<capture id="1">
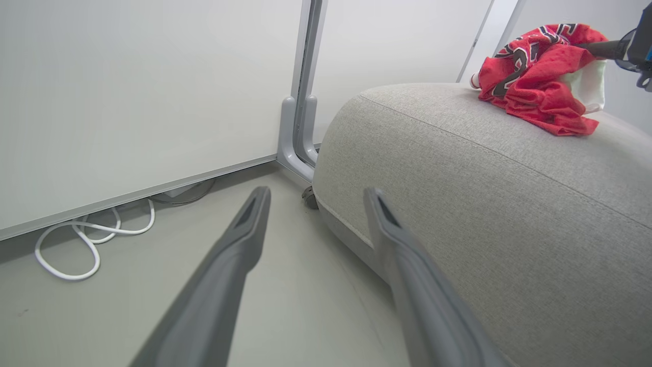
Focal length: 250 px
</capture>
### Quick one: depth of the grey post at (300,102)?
Approximately 26.6 in.

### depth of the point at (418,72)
About 38.6 in from the camera.

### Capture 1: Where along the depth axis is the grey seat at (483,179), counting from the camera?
Approximately 10.9 in.

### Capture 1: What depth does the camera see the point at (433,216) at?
Around 12.6 in.

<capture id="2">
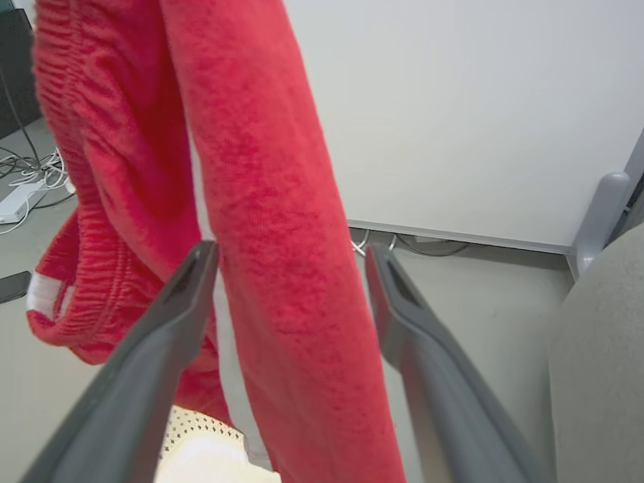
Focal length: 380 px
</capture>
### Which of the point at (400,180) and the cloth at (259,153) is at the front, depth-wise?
Pretty sure it's the cloth at (259,153).

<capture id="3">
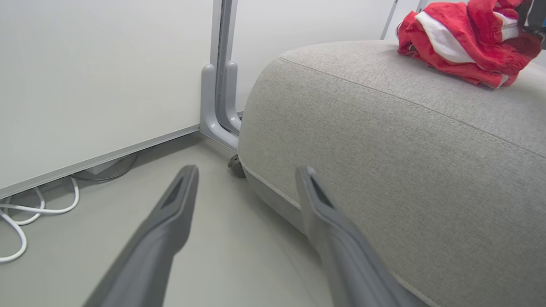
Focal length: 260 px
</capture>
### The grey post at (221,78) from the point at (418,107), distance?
The distance is about 20.0 in.

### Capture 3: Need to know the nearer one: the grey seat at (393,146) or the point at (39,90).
Closer: the grey seat at (393,146)

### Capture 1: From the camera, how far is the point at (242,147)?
It's 23.7 in away.

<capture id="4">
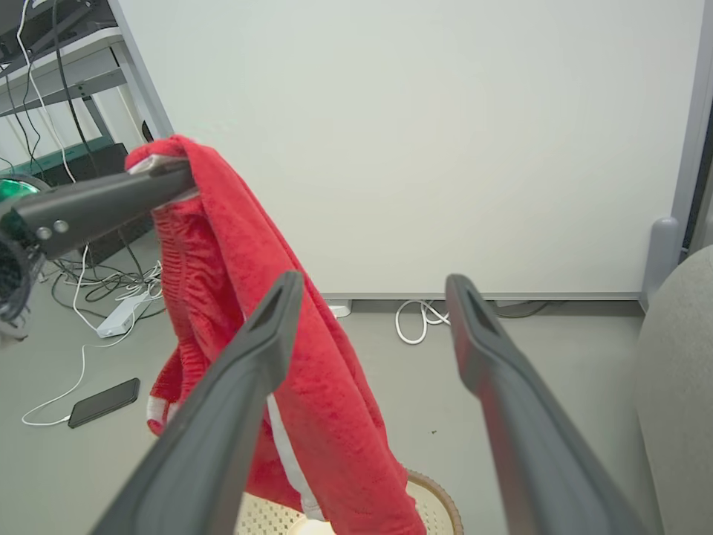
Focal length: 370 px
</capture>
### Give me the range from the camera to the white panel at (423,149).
Close to 25.6 in.

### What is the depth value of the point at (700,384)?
Depth: 11.4 in.

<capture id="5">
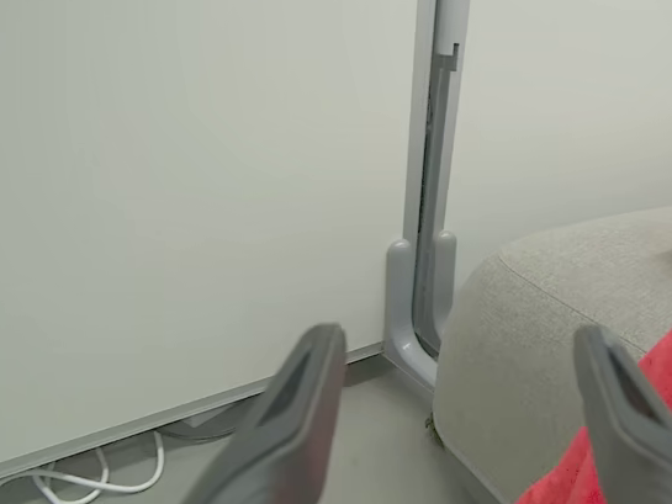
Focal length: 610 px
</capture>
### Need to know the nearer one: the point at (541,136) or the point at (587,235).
The point at (587,235) is nearer the lens.

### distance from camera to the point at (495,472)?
Its depth is about 21.7 in.

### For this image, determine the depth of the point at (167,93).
It's about 25.0 in away.

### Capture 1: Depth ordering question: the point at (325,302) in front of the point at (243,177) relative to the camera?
Yes.

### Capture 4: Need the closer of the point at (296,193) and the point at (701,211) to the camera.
The point at (701,211) is in front.

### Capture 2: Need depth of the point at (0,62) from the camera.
I'd say 56.1 in.

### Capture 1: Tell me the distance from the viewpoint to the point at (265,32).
That's 19.5 in.

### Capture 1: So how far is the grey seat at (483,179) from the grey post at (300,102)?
It comes to 20.1 in.

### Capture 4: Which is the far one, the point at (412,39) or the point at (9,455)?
I think the point at (9,455).

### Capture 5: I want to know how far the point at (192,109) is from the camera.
Close to 25.6 in.

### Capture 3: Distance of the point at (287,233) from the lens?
Close to 21.0 in.

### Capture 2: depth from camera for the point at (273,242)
Somewhere near 3.8 in.

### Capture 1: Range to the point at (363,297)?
Around 18.3 in.

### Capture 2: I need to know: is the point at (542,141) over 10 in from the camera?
Yes.

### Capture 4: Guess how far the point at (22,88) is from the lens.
About 37.5 in.

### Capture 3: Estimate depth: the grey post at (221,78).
It's about 26.8 in away.

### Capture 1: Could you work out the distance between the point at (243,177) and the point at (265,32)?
They're about 14.7 in apart.

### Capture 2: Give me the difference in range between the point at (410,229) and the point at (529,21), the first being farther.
I'd say 10.9 in.

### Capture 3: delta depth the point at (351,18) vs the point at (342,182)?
Estimated 25.4 in.

